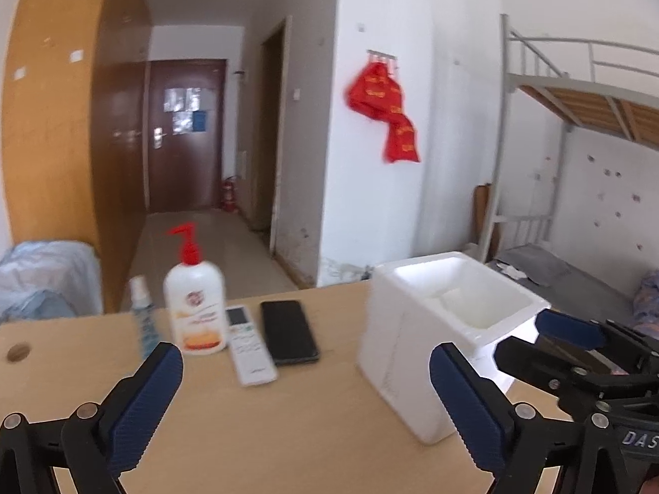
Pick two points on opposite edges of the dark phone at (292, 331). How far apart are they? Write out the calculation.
Real size ≈ 7.4 cm
Endpoints: (264, 335), (309, 329)
Size in the image = √((309 − 264)² + (335 − 329)²) = 45 px
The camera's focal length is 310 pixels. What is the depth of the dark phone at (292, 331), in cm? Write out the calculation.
Distance from the camera = focal length × real size ÷ size in the image = 310 × 7.4 ÷ 45 = 51.0 cm
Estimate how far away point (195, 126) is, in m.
3.541
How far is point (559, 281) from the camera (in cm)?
134.2
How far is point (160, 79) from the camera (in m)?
3.112
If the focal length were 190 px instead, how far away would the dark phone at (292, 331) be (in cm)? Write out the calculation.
Distance from the camera = focal length × real size ÷ size in the image = 190 × 7.4 ÷ 45 = 31.2 cm
